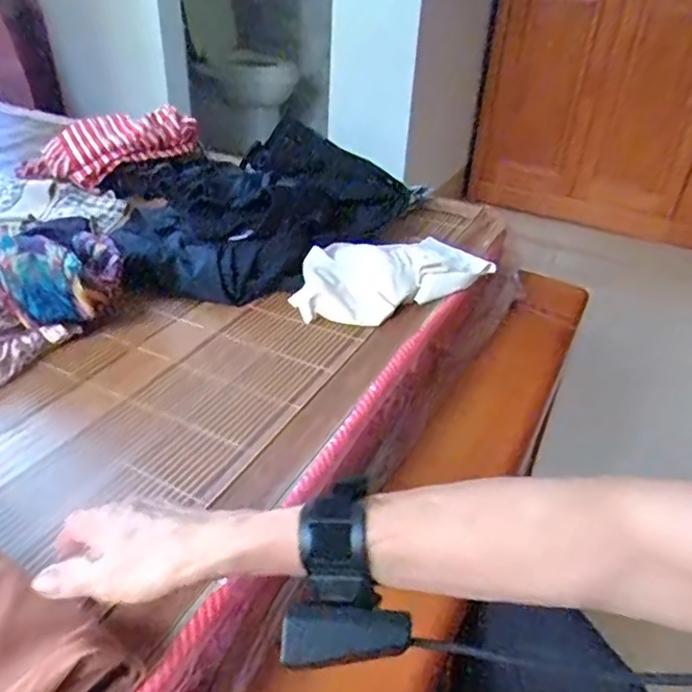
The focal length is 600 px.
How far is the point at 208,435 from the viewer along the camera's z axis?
21.00 inches

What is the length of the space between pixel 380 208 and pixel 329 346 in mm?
299

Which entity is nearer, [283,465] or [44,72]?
[283,465]

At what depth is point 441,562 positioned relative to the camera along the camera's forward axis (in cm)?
30.9

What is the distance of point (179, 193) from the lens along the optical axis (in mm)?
836

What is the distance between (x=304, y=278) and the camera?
2.370 ft

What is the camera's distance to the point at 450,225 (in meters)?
0.916

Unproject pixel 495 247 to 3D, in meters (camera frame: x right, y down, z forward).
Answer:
(0.231, -0.152, 0.924)

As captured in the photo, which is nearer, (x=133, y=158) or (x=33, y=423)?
(x=33, y=423)

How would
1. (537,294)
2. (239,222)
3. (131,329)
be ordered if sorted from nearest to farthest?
(131,329), (239,222), (537,294)

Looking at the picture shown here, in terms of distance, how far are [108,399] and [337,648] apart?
358mm

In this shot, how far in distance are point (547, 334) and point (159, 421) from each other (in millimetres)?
566

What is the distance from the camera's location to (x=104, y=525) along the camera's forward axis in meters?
0.354

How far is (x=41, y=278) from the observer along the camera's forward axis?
0.588m

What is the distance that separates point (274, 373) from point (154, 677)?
317mm

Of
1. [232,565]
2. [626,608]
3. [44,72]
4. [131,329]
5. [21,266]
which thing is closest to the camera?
[626,608]

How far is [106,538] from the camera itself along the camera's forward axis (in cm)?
34.5

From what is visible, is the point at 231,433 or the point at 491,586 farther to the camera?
the point at 231,433

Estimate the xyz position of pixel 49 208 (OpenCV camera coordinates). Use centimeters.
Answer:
(-45.1, -20.8, 90.8)

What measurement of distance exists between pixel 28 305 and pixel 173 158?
0.538 meters

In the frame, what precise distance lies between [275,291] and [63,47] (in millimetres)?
2010

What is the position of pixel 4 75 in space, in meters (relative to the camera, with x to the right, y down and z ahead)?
(-1.157, -0.917, 2.025)

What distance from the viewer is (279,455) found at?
51.3cm
